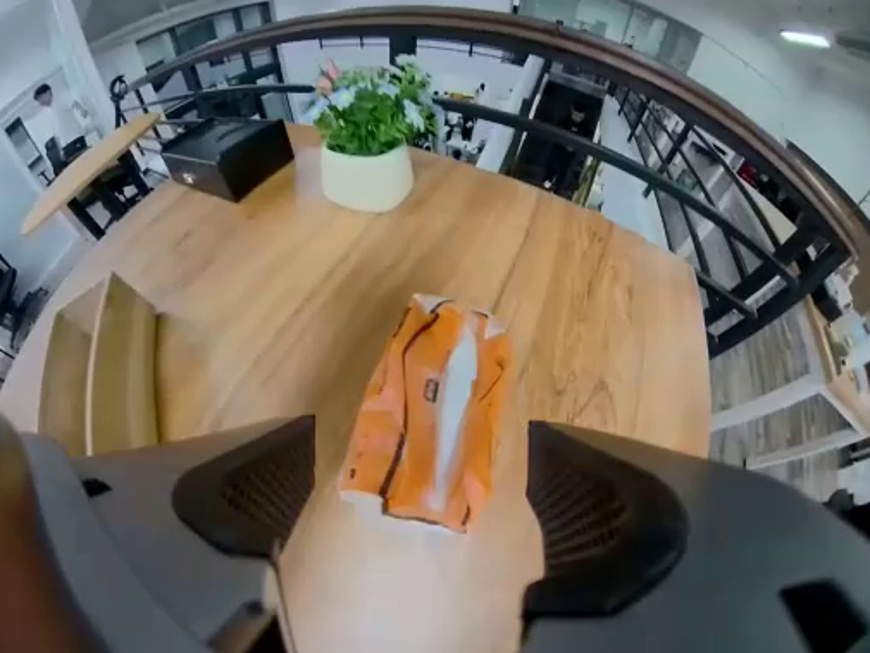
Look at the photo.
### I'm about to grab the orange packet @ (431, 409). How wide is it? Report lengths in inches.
3.6

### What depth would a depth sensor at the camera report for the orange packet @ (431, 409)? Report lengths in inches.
5.6

